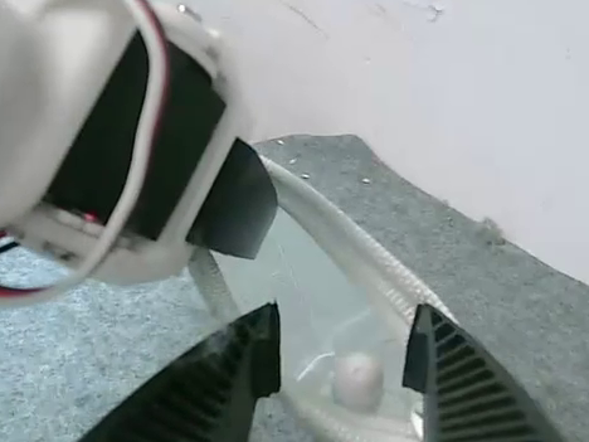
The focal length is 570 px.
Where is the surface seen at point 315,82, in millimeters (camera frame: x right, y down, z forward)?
(29, -192, 779)

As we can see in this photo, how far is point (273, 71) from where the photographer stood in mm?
857

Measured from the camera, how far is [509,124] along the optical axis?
1.772 feet

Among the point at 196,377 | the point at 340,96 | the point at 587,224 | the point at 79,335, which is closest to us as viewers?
the point at 196,377

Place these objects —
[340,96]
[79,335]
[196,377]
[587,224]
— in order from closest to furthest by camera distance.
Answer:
1. [196,377]
2. [79,335]
3. [587,224]
4. [340,96]

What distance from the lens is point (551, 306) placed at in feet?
1.49

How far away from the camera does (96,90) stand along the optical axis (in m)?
0.14

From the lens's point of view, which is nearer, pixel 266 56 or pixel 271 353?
pixel 271 353

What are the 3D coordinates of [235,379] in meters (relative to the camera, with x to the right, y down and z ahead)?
(-0.010, 0.028, 0.103)

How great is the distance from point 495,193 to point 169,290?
347 millimetres

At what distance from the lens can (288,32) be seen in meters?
0.80

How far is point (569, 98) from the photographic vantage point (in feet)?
1.58

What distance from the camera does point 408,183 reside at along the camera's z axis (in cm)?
61.8

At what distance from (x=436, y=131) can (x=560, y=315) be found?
0.829 feet

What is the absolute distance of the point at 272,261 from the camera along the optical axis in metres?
0.47

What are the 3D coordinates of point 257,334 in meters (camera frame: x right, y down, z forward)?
(-0.008, 0.023, 0.118)

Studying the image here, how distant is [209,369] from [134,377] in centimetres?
27.3

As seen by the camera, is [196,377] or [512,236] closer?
[196,377]

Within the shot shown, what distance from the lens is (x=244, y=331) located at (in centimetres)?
11.7

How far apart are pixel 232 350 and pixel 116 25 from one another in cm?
8.1

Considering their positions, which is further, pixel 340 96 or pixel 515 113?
pixel 340 96

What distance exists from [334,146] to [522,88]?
23.7cm

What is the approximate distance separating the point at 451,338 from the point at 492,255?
42.0 cm
